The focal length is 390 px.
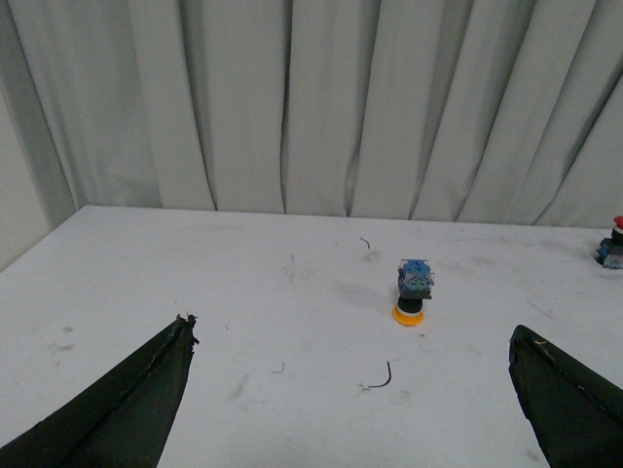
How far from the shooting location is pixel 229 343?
440 millimetres

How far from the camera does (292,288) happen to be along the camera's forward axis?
53.3 cm

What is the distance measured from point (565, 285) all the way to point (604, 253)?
105mm

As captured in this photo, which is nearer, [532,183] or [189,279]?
[189,279]

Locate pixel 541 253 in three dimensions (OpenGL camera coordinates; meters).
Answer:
(0.376, -0.025, -0.630)

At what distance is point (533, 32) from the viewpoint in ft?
1.676

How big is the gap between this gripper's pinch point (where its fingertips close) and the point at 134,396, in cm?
5.2

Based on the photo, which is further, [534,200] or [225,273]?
[534,200]

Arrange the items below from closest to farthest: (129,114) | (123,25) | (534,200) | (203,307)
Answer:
(203,307) → (123,25) → (129,114) → (534,200)

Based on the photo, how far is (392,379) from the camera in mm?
406

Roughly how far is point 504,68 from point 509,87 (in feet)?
0.099

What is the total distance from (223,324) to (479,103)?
1.584 feet

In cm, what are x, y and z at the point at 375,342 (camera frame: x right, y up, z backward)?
(7.3, -12.0, -45.0)

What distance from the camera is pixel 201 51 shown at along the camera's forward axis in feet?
1.791

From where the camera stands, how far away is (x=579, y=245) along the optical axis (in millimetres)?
659

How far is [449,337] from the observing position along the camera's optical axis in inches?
18.18

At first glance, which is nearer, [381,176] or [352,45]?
[352,45]

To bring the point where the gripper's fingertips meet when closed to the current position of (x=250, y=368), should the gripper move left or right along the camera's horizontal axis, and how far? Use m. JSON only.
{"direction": "left", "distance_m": 0.074}

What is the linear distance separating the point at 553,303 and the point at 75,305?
2.065 ft

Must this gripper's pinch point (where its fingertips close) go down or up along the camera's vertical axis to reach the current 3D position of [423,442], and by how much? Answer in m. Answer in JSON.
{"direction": "down", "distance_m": 0.162}

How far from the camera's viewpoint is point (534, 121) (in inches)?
22.41

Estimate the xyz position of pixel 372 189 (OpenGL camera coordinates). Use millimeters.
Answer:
(103, 84, -664)

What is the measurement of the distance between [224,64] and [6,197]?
0.360 m

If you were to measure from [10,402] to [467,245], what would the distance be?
2.067 ft

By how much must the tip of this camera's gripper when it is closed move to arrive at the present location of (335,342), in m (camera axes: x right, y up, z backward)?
(0.018, -0.098, -0.346)

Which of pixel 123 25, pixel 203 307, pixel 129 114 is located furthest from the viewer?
pixel 129 114

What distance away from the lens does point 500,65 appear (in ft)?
1.822
